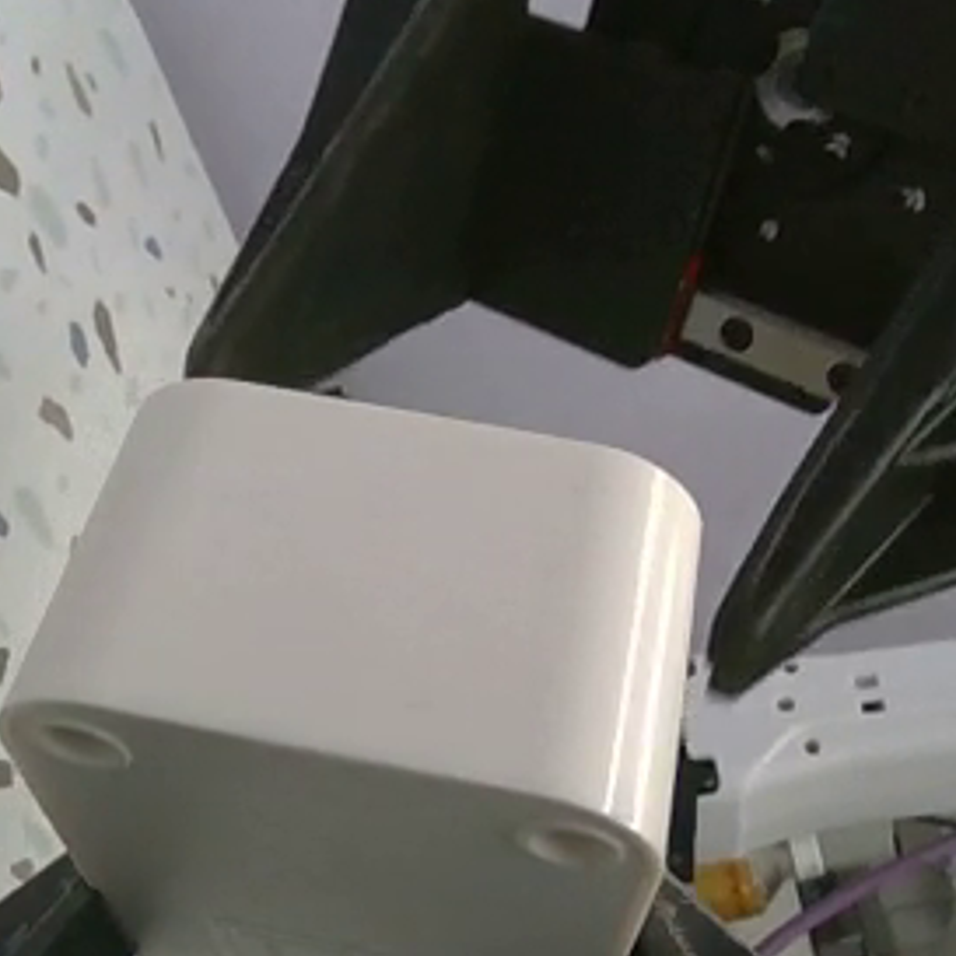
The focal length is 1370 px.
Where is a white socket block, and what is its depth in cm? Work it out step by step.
Pixel: (341, 712)
Edges: (6, 715), (663, 838)
Apparent span = √((663 - 6)² + (838 - 715)²) = 668 px
Physical span ≈ 4.7 cm
Depth = focal length · physical span / apparent span = 1370 · 4.7 / 668 = 9.6 cm
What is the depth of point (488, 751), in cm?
9.2
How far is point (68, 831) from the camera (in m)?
0.115
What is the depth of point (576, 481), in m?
0.103
